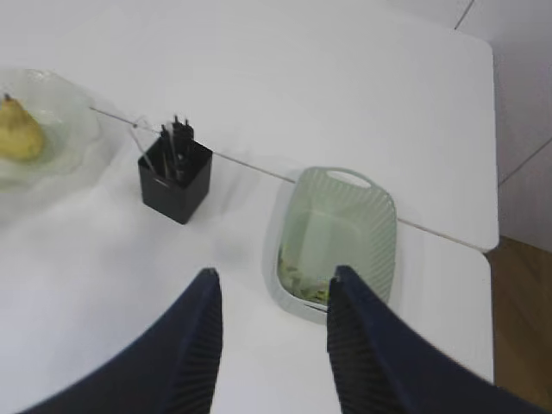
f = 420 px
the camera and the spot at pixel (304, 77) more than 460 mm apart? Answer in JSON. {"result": true}
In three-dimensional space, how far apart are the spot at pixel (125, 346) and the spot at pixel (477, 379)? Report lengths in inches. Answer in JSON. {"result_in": 21.2}
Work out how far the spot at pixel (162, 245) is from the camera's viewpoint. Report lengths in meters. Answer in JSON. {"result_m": 0.611}
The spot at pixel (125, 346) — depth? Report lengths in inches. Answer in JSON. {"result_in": 20.9}
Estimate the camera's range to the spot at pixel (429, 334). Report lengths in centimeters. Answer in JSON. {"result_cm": 60.9}
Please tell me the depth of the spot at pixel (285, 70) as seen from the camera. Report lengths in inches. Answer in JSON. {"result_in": 33.5}
